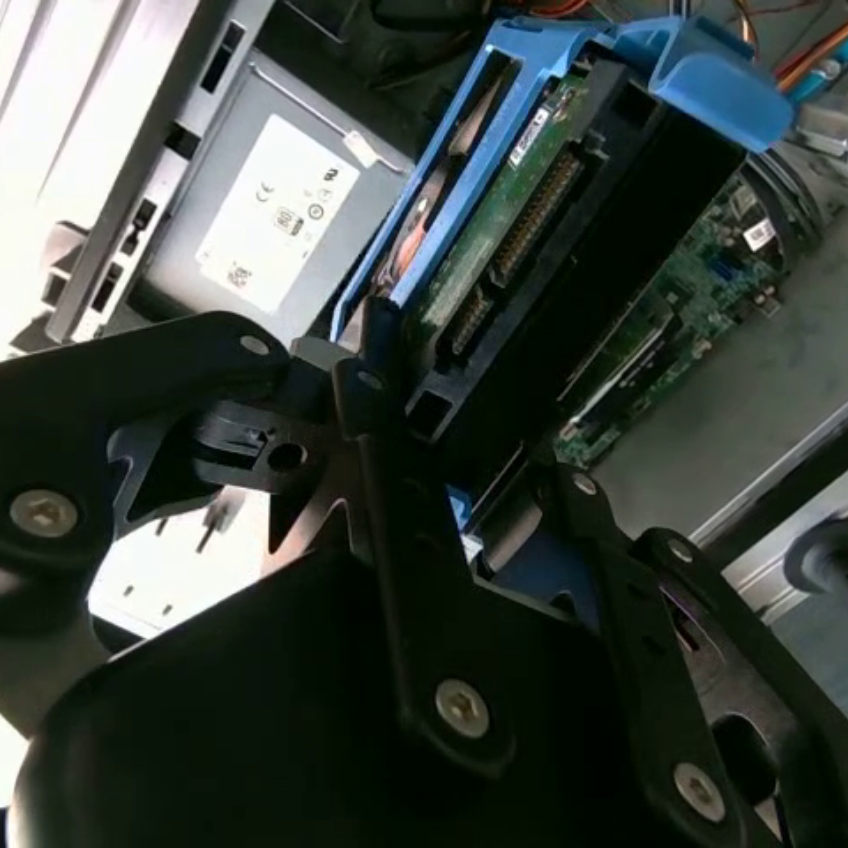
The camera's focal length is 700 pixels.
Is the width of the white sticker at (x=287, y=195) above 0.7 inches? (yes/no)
Yes
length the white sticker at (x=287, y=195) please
3.0 inches
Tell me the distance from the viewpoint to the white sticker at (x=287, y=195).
11.7 inches
